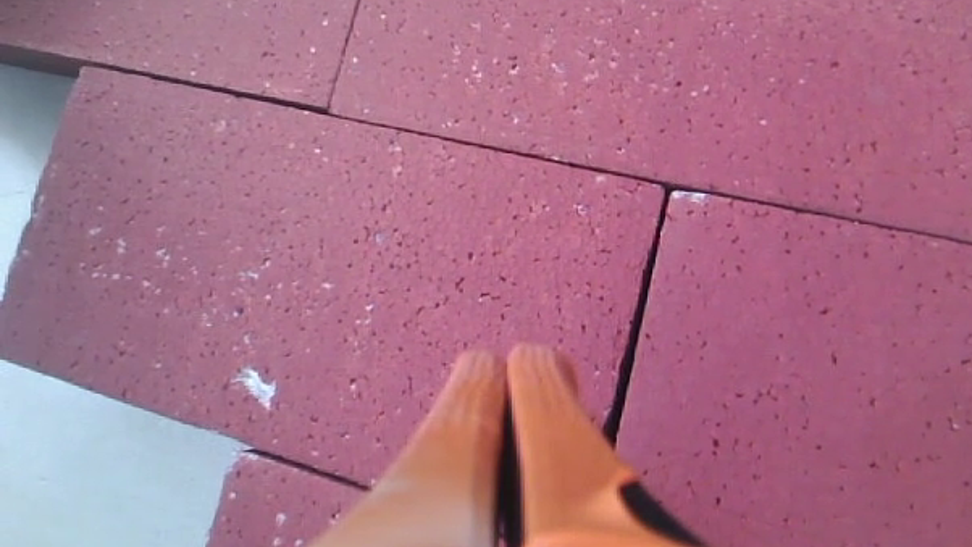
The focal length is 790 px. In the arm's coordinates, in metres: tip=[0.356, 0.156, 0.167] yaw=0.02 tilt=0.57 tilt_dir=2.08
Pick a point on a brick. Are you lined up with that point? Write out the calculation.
Brick: at (830, 415)
Spot straight below the gripper: (628, 358)
Error right in the picture ≈ 0.059 m
Error up in the picture ≈ -0.014 m
Picture right, in the arm's axes = (cos(yaw), sin(yaw)) = (cos(0.02), sin(0.02)) = (1.000, 0.020)
Picture up, in the arm's axes = (-sin(yaw), cos(yaw)) = (-0.020, 1.000)
Move = error right · picture right + error up · picture up = 0.059 · (1.000, 0.020) + (-0.014) · (-0.020, 1.000) = (0.059, -0.013) m
Goal = tip + move = (0.356, 0.156) + (0.059, -0.013) = (0.415, 0.143) m
Distance to move = √(0.059² + (-0.013)²) = 0.060 m
Lined up (within 0.02 m)? 0.060 ≥ 0.02, so no
